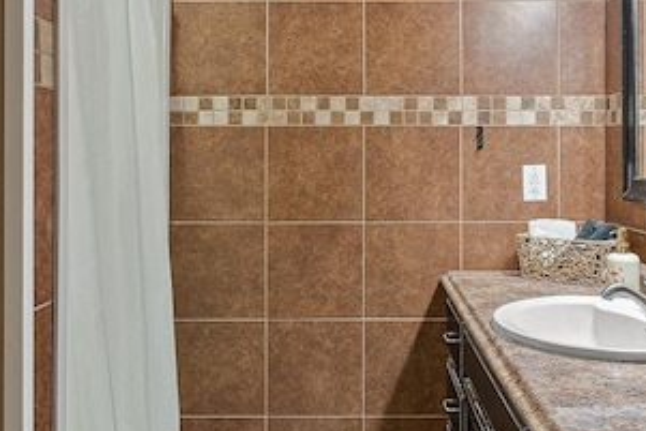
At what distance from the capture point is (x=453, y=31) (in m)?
2.43

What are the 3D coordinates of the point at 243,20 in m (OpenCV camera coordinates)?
(-0.27, -0.67, 2.43)

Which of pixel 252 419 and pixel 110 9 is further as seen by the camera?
pixel 252 419

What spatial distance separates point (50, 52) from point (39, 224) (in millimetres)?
261

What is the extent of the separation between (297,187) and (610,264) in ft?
3.43

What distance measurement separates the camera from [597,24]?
2425 mm

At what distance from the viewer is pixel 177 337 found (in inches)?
99.9

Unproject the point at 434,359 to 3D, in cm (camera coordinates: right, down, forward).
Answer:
(39, 49, 252)

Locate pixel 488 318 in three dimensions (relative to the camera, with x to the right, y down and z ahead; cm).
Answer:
(41, 25, 180)

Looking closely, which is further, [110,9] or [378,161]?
[378,161]

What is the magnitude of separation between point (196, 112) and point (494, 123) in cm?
103

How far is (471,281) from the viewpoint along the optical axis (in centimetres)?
230

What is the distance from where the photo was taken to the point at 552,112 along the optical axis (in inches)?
96.5

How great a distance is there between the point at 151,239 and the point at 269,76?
740mm

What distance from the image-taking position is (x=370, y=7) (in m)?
2.42

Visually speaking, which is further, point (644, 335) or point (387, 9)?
point (387, 9)

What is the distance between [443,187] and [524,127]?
1.15 ft

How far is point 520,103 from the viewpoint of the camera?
8.03ft

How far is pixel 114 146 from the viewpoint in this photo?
178 centimetres

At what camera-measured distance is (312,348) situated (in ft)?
8.31

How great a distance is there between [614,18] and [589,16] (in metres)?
0.10
